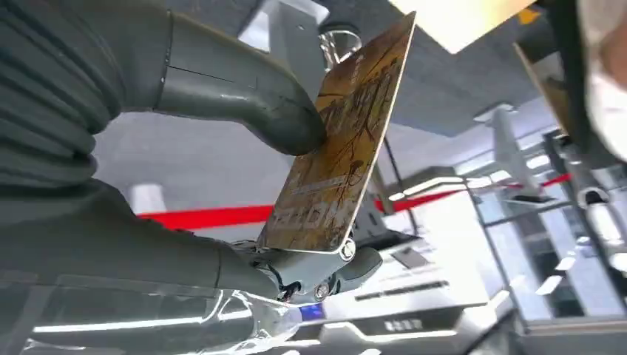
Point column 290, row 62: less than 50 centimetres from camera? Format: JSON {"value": false}
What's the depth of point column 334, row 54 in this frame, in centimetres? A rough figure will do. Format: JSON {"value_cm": 161}
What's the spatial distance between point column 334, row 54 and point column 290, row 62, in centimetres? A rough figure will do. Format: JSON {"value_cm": 51}
